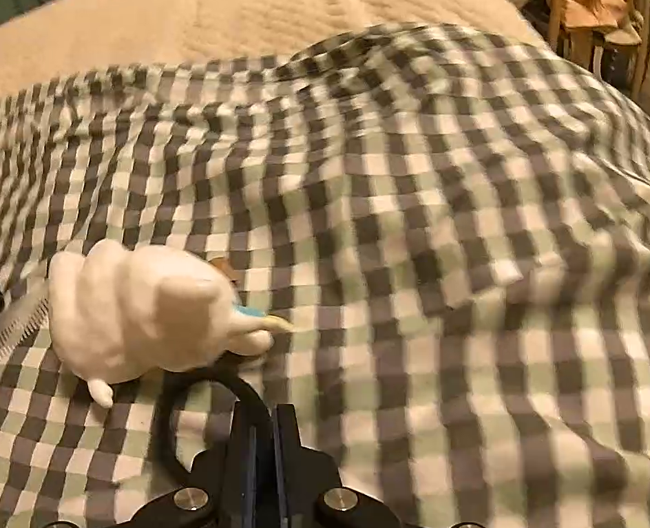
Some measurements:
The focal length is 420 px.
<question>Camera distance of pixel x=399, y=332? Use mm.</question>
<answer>139</answer>
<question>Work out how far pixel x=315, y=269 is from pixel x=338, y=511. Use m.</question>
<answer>0.103</answer>
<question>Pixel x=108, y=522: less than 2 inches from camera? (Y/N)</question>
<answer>N</answer>
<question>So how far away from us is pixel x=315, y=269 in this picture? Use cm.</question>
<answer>16.4</answer>
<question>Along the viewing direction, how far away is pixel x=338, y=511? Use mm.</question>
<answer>71</answer>
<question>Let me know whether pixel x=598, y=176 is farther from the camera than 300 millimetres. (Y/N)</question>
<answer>N</answer>
